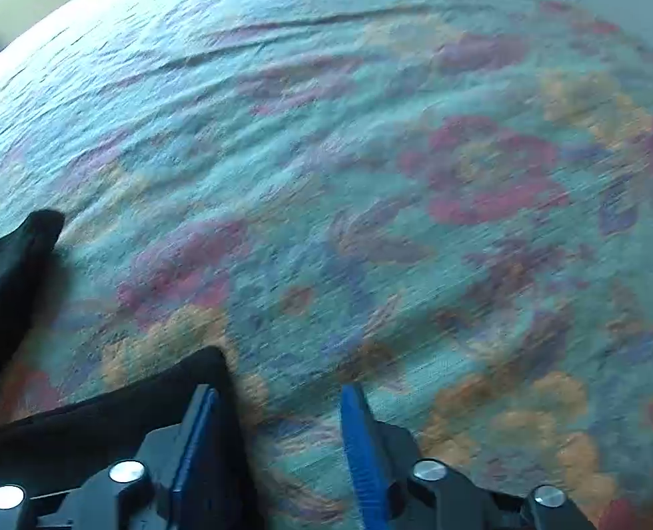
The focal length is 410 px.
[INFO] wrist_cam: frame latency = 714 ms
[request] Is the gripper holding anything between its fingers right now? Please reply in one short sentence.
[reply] No, there is nothing between the gripper's fingers.
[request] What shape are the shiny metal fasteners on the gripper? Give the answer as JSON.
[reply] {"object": "metal fasteners", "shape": "round"}
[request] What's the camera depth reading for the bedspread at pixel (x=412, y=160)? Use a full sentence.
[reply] The range from the camera to the bedspread at pixel (x=412, y=160) is 196 millimetres.
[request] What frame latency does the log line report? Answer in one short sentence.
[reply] The reported frame latency is 714 ms.
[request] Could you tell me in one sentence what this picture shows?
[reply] A dark gripper with blue inner pads is open above a teal floral fabric, with black material visible at the left.
